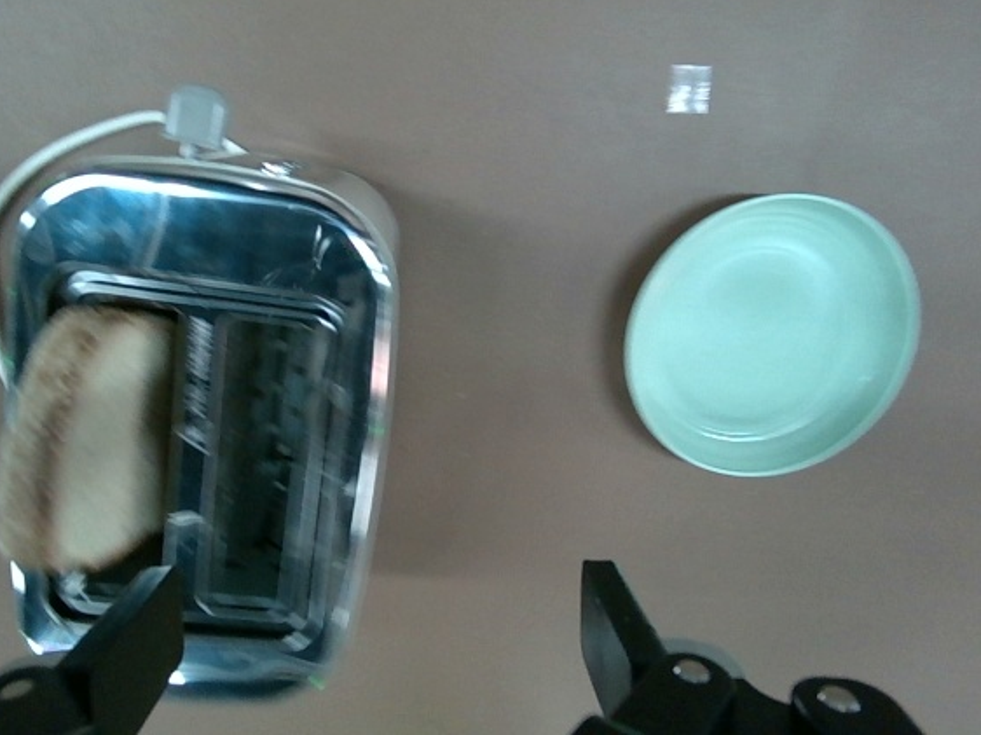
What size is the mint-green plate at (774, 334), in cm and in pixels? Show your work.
Physical size ≈ 20.3 cm
Opposite edges: (627, 335), (917, 335)
Size in the image = 917 − 627 = 290 px
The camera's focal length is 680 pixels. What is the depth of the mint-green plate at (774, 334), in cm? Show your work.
Distance = focal length × physical size / size in the image = 680 × 20.3 / 290 = 47.6 cm
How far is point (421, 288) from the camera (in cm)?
45.4
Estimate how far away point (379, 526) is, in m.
0.499
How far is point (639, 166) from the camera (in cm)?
44.1
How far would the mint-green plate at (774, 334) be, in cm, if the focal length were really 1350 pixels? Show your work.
Distance = focal length × physical size / size in the image = 1350 × 20.3 / 290 = 94.5 cm
